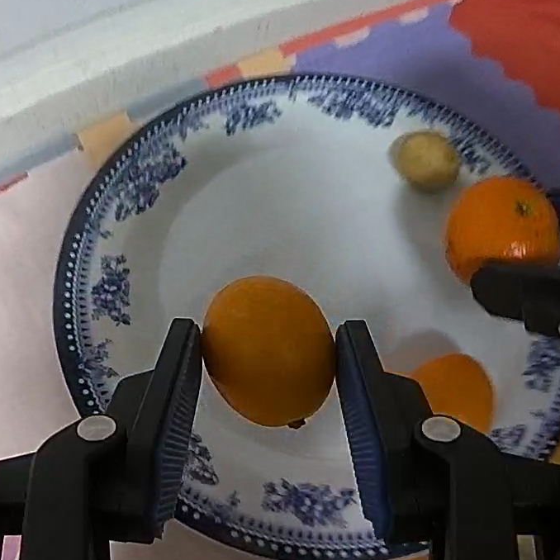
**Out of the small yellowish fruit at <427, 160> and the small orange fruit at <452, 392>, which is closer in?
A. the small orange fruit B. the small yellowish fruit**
A

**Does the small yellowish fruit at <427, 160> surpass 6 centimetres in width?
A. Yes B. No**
B

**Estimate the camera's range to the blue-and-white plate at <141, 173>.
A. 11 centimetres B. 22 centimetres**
B

